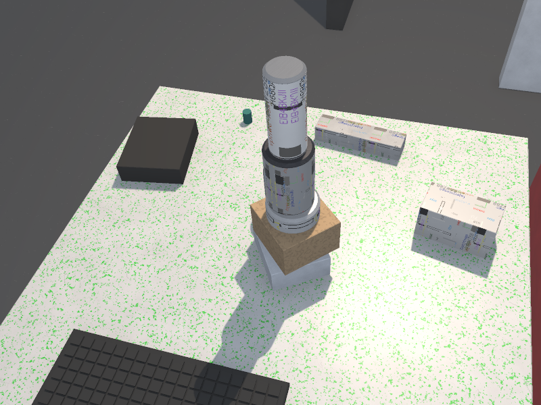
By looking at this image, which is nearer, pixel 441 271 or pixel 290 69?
pixel 290 69

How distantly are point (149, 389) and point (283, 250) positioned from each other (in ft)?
0.93

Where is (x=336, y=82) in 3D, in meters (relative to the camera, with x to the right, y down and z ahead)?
(0.282, -0.514, 2.296)

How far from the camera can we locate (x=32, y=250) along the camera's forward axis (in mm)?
1809

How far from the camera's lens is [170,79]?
7.801 ft

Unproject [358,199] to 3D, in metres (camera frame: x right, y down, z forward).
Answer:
(0.166, -0.006, 1.017)

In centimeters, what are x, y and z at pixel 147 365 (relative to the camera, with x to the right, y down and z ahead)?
(-18.5, 24.6, 80.9)

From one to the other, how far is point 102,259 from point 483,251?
26.08 inches

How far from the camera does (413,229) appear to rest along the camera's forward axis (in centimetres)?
96.4

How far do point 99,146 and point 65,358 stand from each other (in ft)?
4.68

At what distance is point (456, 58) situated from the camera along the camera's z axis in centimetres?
235.6

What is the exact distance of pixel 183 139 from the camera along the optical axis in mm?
1091

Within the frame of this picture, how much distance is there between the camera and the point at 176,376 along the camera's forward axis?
79.5 cm

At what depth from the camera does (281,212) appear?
799 millimetres

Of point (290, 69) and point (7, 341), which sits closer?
point (290, 69)

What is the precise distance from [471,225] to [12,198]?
1.68m

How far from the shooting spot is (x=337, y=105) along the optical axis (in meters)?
2.20

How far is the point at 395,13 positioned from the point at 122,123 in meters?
1.42

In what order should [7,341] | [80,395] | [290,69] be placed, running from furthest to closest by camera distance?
[7,341] > [80,395] > [290,69]

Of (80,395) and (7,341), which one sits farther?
(7,341)

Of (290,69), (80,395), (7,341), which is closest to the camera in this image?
(290,69)

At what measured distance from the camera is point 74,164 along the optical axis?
6.777ft

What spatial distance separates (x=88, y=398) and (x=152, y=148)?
0.50 meters
